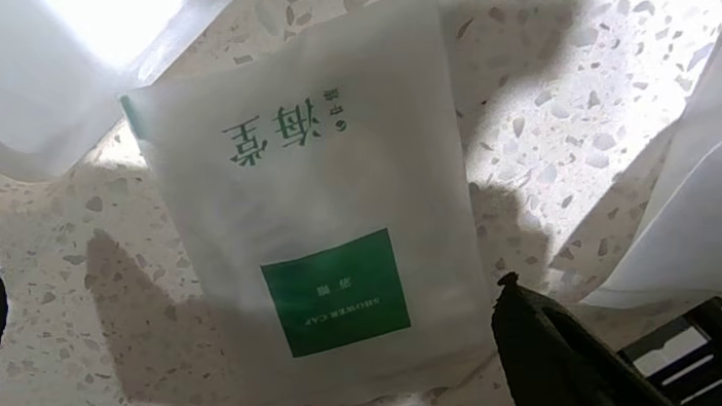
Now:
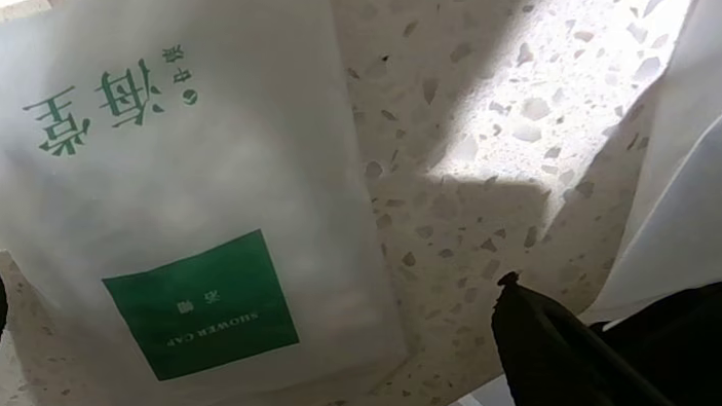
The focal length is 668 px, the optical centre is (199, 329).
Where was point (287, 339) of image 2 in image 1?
[401, 323]
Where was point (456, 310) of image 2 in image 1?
hidden
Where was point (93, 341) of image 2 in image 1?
[243, 322]
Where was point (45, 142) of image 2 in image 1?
[235, 155]
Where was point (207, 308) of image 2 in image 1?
[340, 293]
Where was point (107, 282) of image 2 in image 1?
[263, 268]
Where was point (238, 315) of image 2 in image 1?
[363, 300]
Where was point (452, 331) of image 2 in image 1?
hidden
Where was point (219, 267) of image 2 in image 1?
[351, 259]
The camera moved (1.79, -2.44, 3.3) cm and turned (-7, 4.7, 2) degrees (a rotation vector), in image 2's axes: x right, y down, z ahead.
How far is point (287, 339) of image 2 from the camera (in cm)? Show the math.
Same point in image 1: (401, 323)
Lens distortion: small
Corrected for the turn = (401, 323) rotated by (7, -4.7, -2) degrees = (342, 236)
Shift in y = 236 - 339 = -103 px
Pixels from centre = 236 - 329 = -93 px
Depth = (focal length × move down - pixels from centre × move ahead) / shift = (668 × (-2.44) - (-93) × 3.3) / (-103) = (-1629.92 - (-306.9)) / (-103) = -1323.02 / (-103) = 12.8 cm
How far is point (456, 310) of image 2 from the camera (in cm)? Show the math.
Same point in image 1: hidden, so can't triangulate
Depth ≈ 14.1 cm
